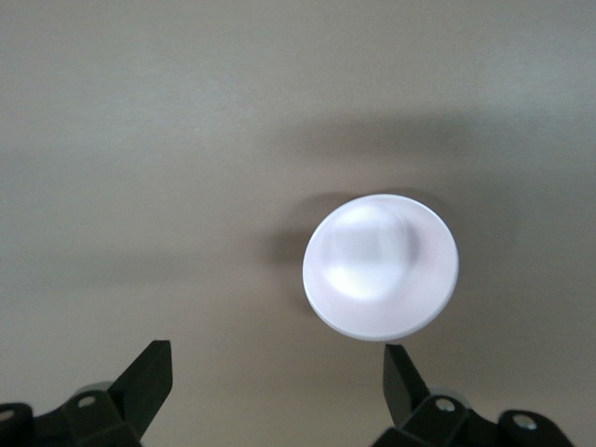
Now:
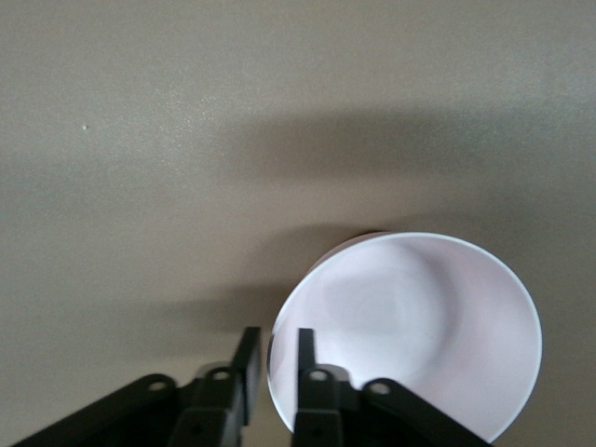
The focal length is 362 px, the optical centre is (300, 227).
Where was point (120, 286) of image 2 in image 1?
[211, 228]
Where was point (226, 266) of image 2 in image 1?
[276, 217]
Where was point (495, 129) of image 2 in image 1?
[441, 137]
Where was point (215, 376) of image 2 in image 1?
on the gripper
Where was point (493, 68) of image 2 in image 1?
[439, 100]
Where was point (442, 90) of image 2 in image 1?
[409, 113]
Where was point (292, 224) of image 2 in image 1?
[317, 192]
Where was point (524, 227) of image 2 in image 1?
[459, 197]
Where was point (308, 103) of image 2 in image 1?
[329, 120]
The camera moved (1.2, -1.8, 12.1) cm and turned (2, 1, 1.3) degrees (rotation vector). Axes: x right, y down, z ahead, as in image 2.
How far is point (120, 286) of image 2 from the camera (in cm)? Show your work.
Same point in image 1: (211, 228)
Lens distortion: small
With the camera's turn undone = (211, 228) rotated by (-2, -1, -1.3) degrees = (204, 243)
Shift in x = 204 - 120 = 84 px
Pixels from centre = 204 - 300 = -96 px
Depth = (focal length * move right - pixels from centre * move ahead) / shift = (362 * 1.2 - (-96) * 12.1) / 84 = (434.4 - (-1161.6)) / 84 = 1596 / 84 = 19.0 cm
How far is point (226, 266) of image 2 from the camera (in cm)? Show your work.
Same point in image 1: (276, 217)
Lens distortion: small
With the camera's turn undone = (276, 217) rotated by (-2, -1, -1.3) degrees = (270, 230)
Shift in x = 270 - 226 = 44 px
Pixels from centre = 270 - 300 = -30 px
Depth = (focal length * move right - pixels from centre * move ahead) / shift = (362 * 1.2 - (-30) * 12.1) / 44 = (434.4 - (-363)) / 44 = 797.4 / 44 = 18.1 cm
